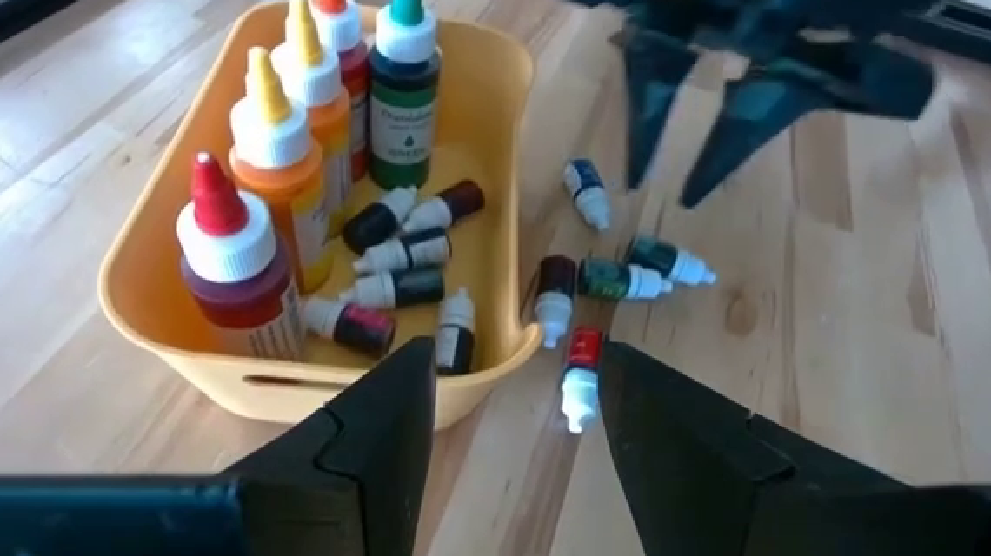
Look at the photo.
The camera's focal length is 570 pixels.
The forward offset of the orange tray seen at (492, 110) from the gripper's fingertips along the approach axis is 22.9 cm.
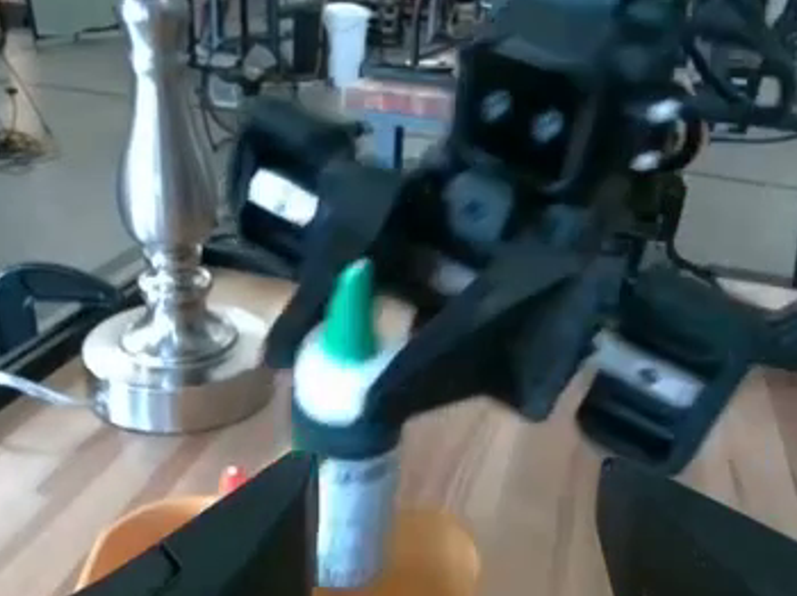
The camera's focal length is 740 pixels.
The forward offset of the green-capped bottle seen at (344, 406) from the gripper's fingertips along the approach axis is 7.5 cm.
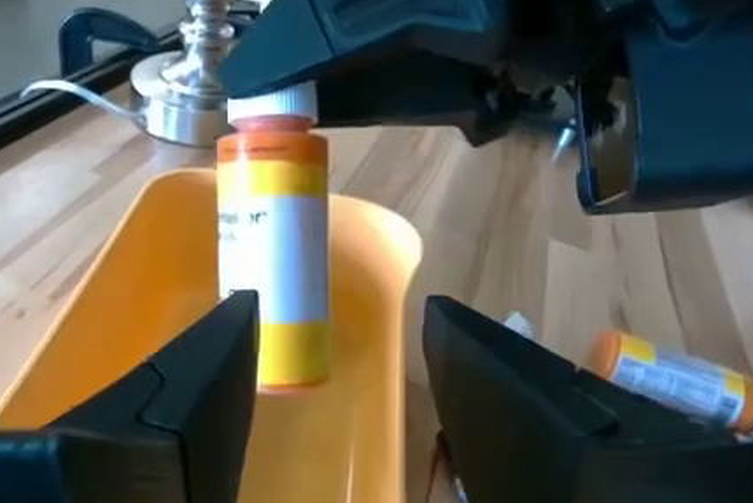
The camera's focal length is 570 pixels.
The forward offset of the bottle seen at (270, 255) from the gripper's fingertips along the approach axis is 4.8 cm.
